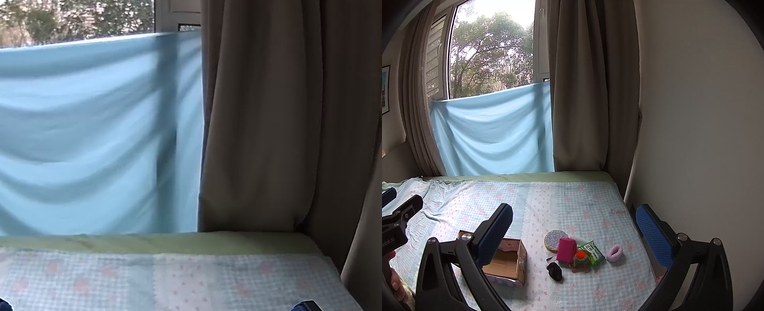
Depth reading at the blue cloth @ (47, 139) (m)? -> 1.069 metres.
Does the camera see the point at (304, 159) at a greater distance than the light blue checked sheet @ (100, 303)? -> Yes.
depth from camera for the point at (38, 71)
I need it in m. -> 1.002 metres.
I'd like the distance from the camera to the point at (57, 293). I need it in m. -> 0.716 metres.
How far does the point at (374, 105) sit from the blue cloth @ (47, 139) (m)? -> 1.081 metres.
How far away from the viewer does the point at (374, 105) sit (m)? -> 0.880 metres.
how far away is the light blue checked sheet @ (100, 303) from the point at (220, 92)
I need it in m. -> 0.638 metres.
